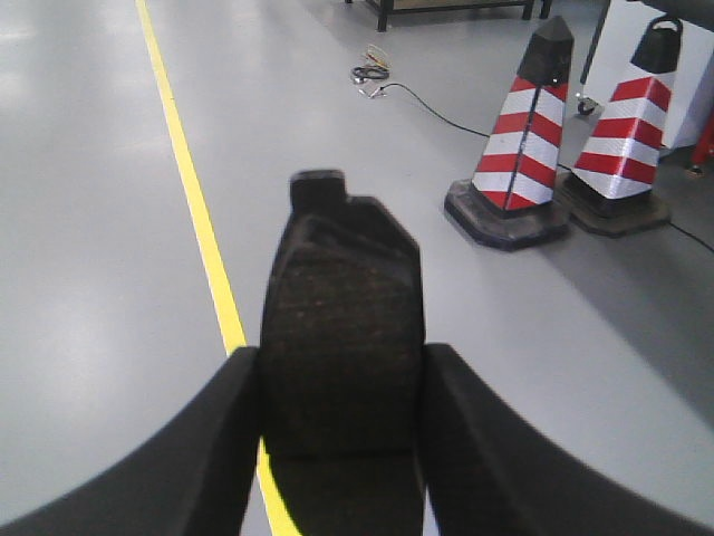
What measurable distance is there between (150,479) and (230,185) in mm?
2014

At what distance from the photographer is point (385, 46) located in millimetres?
3283

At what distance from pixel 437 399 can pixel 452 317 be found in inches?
58.55

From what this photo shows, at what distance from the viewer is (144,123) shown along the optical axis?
2.39 m

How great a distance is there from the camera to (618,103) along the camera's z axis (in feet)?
5.97

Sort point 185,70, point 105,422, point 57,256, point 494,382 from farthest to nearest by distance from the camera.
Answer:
point 185,70 > point 57,256 > point 494,382 > point 105,422

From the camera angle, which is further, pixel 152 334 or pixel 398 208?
pixel 398 208

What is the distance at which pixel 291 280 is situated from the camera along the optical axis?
0.11 meters

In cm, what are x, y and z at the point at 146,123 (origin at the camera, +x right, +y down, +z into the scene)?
(-84.7, -52.0, 239.1)

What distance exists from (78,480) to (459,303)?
104.1 cm

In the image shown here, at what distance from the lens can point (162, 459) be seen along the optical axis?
0.274ft

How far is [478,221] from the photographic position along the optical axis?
1.83 meters

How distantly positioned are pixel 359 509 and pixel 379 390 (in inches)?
1.13

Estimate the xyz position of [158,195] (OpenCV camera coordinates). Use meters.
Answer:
(-0.652, -0.170, 1.959)

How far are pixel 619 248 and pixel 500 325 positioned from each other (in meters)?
0.60

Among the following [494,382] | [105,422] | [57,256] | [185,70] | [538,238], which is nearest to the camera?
[105,422]

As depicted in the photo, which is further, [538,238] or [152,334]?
[538,238]

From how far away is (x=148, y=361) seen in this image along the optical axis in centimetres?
138.5

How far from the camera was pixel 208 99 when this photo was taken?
261.6 centimetres

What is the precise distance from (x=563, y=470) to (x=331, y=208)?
66 millimetres

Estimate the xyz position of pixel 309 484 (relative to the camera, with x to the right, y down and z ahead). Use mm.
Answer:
(-7, 52, 121)

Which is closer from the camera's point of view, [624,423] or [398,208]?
[624,423]

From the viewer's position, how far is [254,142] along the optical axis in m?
2.31
